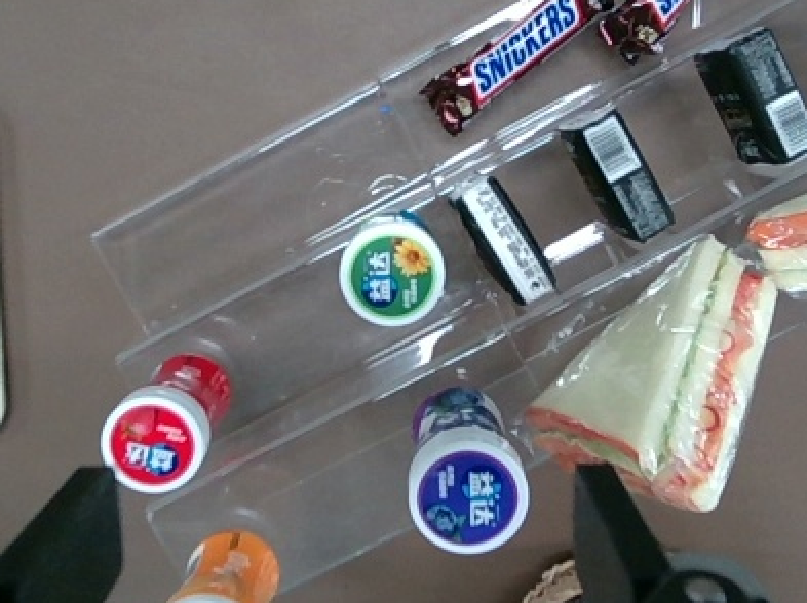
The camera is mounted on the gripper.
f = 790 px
[INFO] the small black box @ column 500, row 234 left or right of hand: right
[INFO] the small black box @ column 500, row 234 camera distance: 43.5 cm
